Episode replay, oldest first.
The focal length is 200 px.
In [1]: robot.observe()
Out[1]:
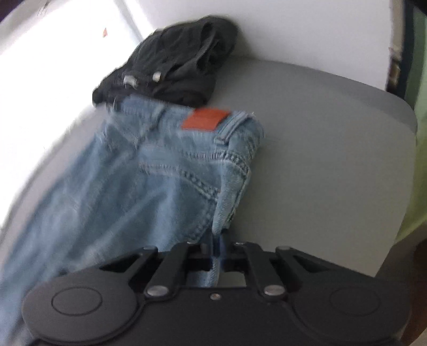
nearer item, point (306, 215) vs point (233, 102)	point (306, 215)
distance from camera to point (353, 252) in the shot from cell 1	13.2 cm
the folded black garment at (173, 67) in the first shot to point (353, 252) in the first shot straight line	36.9 cm
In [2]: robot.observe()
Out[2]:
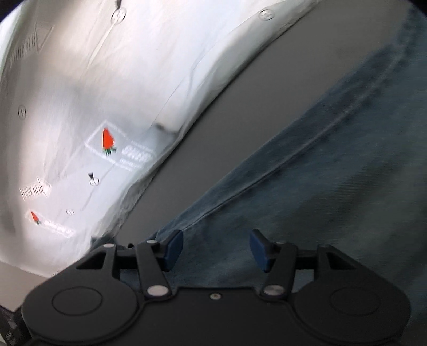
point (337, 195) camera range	15.3 cm
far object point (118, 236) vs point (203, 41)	point (118, 236)
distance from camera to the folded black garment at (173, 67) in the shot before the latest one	30.0 cm
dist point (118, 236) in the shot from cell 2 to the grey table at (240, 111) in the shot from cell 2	57.5 cm
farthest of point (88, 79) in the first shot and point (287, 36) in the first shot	point (88, 79) in the first shot
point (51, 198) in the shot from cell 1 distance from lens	31.2 cm
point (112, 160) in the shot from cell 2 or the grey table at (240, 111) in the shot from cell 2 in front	the grey table at (240, 111) in the shot from cell 2
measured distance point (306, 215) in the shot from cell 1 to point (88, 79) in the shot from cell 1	69.2 cm
